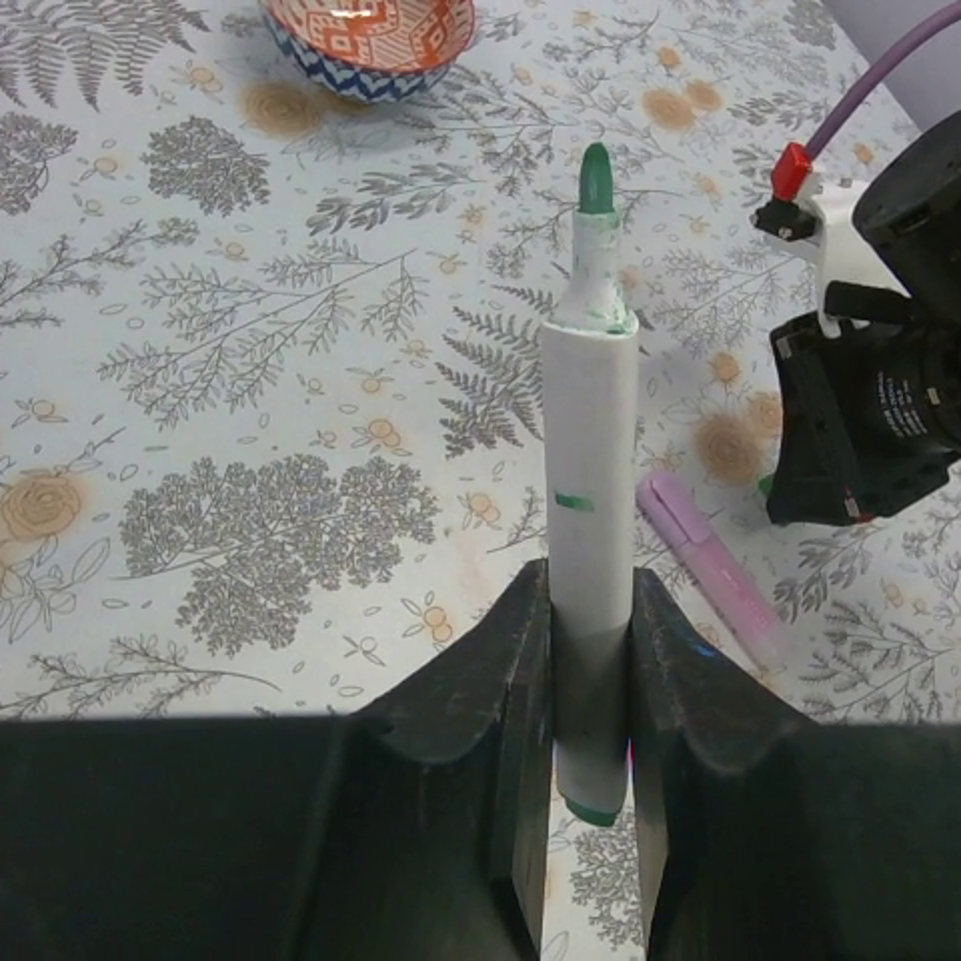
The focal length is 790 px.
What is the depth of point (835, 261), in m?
0.339
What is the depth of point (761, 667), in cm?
40.8
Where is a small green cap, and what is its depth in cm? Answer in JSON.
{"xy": [595, 171], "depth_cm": 9.0}
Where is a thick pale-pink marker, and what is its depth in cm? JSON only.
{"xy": [665, 499], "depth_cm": 40.5}
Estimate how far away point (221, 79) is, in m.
0.424
